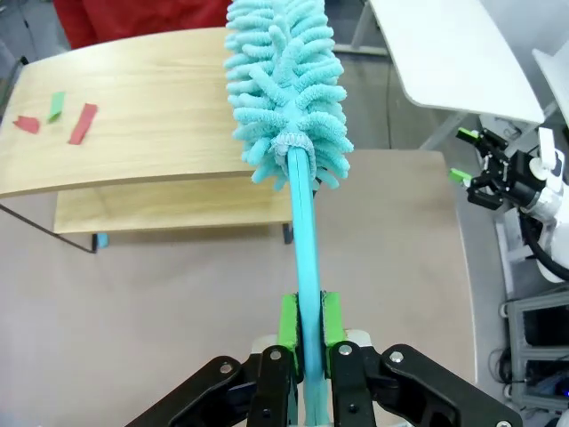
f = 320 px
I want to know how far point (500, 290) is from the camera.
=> From the lens, point (500, 290) is about 1.624m away.
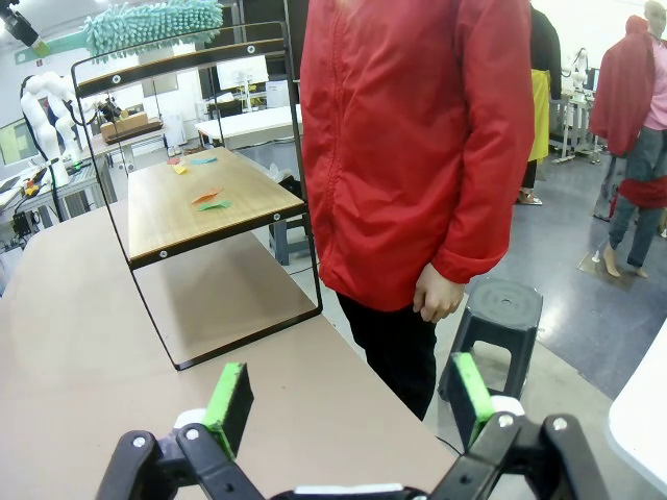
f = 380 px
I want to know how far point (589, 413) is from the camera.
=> From the lens, point (589, 413) is about 1.089m away.
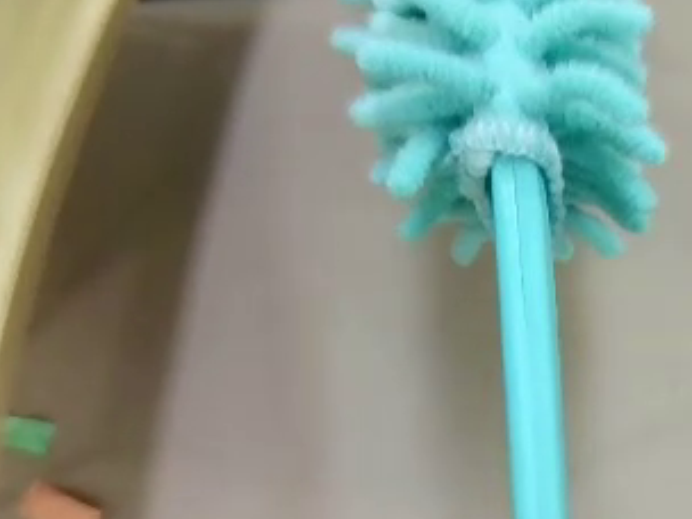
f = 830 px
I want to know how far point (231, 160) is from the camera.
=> From the lens, point (231, 160) is about 0.468m away.
